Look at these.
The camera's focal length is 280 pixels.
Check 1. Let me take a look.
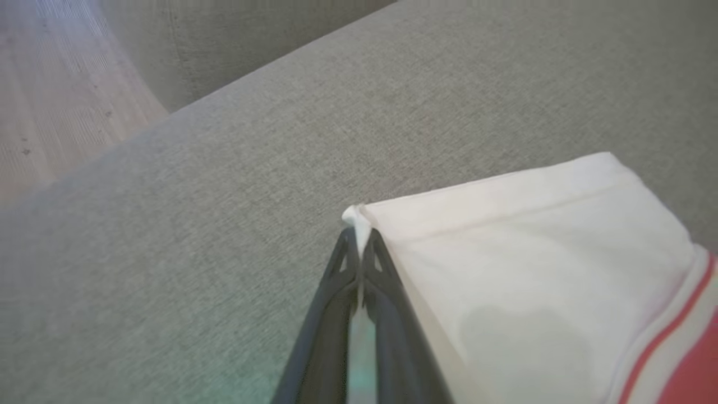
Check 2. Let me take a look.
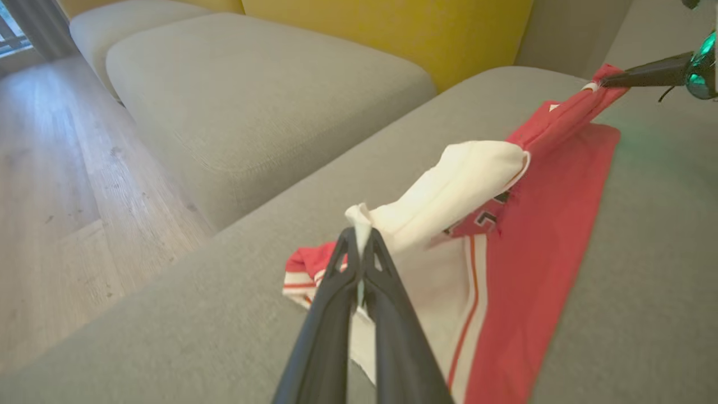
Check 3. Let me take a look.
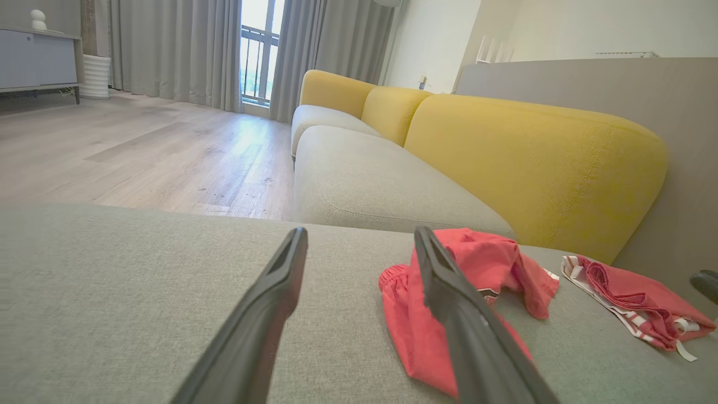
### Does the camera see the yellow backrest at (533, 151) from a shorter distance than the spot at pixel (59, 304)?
no

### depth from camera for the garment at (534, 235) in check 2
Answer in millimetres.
243 millimeters

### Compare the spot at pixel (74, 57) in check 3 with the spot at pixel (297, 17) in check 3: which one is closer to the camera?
the spot at pixel (74, 57) in check 3

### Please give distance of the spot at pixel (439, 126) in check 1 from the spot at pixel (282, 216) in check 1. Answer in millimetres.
88 millimeters

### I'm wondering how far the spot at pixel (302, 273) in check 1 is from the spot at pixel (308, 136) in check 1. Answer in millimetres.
66 millimeters

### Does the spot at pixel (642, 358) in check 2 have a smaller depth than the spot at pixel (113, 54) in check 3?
yes

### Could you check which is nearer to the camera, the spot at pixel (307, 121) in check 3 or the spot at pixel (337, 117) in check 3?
the spot at pixel (307, 121) in check 3

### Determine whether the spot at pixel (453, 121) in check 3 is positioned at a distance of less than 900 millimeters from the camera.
no

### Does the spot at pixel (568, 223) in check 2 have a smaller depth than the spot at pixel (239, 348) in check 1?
no

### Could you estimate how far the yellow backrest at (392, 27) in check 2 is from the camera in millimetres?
698 millimeters

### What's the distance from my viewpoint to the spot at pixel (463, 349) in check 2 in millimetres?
182 millimeters

